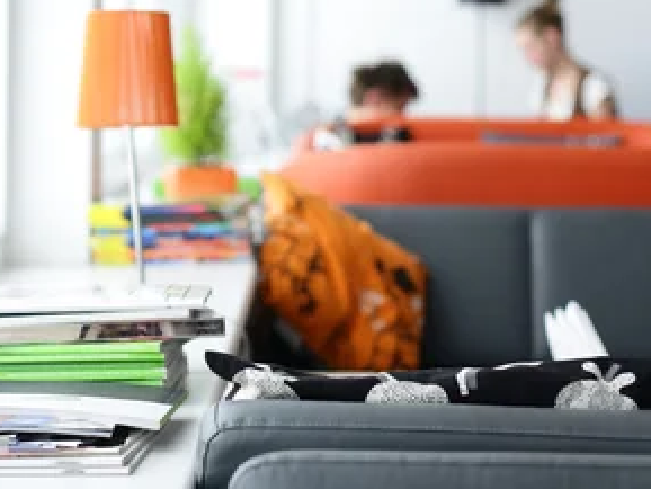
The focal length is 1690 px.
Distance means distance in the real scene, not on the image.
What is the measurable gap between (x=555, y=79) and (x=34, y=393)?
232 inches

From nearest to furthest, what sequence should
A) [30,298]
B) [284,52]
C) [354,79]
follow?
1. [30,298]
2. [354,79]
3. [284,52]

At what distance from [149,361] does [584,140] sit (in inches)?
203

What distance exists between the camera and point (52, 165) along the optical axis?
158 inches

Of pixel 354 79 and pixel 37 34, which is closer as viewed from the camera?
pixel 37 34

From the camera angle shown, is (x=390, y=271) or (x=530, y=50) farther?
(x=530, y=50)

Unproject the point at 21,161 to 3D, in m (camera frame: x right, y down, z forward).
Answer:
(-0.73, -0.20, 4.00)

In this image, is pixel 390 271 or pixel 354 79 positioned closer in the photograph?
pixel 390 271

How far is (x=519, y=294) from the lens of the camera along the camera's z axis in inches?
161

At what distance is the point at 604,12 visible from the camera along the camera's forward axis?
27.6ft

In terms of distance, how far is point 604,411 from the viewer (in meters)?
1.75

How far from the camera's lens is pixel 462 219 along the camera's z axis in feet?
13.5

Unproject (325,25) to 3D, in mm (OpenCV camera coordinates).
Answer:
(1, -1098, 8466)

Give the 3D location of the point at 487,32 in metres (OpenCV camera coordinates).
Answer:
(0.81, -1.06, 8.47)

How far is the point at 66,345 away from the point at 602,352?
107 cm

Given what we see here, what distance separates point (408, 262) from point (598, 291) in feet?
1.49

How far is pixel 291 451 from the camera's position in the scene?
1570 millimetres

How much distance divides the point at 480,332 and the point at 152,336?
6.24 feet

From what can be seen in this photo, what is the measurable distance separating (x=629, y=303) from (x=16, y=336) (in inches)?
82.5

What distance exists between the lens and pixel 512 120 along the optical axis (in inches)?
298

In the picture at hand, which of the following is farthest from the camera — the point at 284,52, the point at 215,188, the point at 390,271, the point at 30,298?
the point at 284,52

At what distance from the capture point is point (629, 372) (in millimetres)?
1910

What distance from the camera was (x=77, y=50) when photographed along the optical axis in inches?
156
